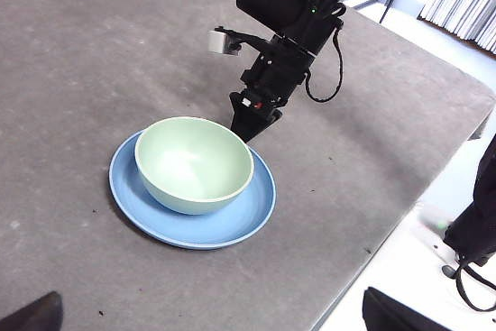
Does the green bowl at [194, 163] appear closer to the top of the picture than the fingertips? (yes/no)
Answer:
Yes.
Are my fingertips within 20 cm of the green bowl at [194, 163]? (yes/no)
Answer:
no
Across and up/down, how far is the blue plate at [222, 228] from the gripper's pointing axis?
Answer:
It's 0.8 cm right and 12.1 cm down.
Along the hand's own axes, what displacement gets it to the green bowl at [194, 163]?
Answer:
You'd move 2.6 cm left, 6.5 cm down and 40.0 cm forward.
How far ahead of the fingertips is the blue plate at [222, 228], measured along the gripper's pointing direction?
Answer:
32.4 cm forward.
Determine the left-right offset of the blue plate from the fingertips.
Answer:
Close to 0.8 cm right.
